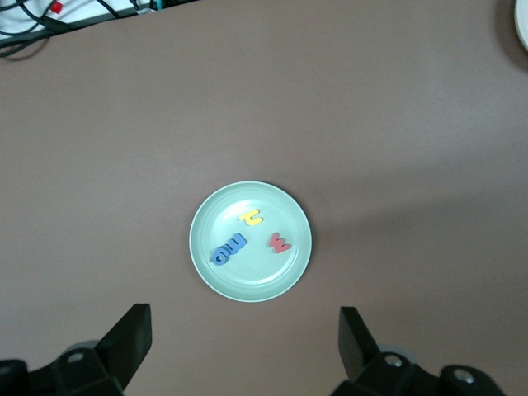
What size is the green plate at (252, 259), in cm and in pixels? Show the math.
Real size ≈ 19.9 cm
Edge pixels: (190, 241), (311, 241)
Apparent size = 311 − 190 = 121 px
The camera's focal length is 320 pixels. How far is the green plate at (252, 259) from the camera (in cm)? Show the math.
Depth = focal length × real size ÷ apparent size = 320 × 19.9 ÷ 121 = 52.6 cm
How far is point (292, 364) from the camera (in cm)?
55.7
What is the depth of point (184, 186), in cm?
54.6
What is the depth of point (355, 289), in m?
0.55
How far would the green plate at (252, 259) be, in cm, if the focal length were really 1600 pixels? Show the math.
Depth = focal length × real size ÷ apparent size = 1600 × 19.9 ÷ 121 = 263.1 cm
